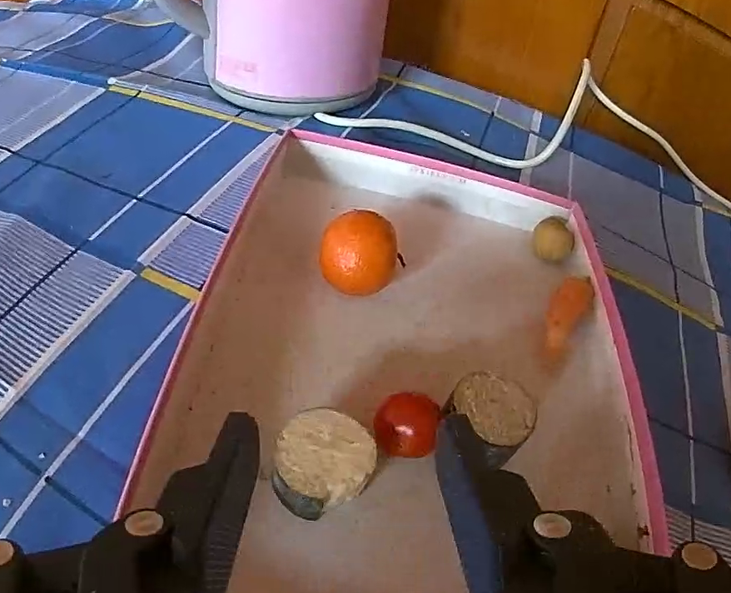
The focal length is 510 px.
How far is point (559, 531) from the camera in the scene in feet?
0.239

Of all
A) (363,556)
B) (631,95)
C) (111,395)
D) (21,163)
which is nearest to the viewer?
(363,556)

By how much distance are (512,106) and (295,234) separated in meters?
0.295

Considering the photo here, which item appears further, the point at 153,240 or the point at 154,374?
the point at 153,240

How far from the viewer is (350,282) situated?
0.226 m

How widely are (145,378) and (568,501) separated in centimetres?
18.2

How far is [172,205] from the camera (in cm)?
27.3

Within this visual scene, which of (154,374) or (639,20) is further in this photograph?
(639,20)

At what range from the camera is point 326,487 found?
15.4 cm

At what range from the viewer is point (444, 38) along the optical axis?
1.539ft

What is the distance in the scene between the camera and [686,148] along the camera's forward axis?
17.26 inches

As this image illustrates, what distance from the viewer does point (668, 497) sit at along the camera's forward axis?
0.659 ft

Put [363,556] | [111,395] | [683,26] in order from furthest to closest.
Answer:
[683,26] → [111,395] → [363,556]

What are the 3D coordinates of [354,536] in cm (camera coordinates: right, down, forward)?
(-0.3, 8.4, 16.5)

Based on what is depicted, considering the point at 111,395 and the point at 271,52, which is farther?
the point at 271,52

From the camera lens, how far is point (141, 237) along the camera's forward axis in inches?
9.90

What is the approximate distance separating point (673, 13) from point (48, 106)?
0.565m

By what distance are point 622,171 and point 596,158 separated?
0.027 meters

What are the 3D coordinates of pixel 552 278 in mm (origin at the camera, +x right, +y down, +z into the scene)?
(109, -10, 284)

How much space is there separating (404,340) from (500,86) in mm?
362

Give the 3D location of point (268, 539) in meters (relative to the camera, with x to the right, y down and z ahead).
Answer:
(-0.032, 0.083, 0.158)

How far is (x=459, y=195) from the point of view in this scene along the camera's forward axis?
303mm

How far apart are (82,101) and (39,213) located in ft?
0.499
